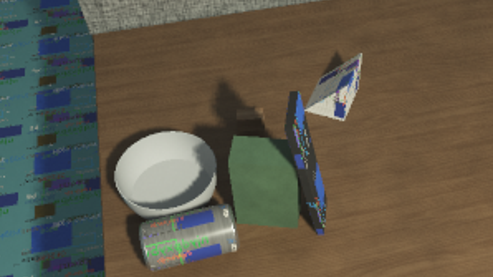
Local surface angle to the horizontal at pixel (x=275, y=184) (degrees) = 90
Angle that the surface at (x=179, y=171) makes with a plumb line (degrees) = 90
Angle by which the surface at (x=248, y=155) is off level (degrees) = 2
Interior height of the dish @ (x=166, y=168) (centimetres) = 5
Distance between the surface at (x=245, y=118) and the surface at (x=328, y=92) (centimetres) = 14
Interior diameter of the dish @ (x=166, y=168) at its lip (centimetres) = 14
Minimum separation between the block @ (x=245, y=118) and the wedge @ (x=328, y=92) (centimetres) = 7
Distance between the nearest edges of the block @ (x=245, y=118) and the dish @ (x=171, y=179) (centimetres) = 8
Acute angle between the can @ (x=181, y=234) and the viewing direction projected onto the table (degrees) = 81
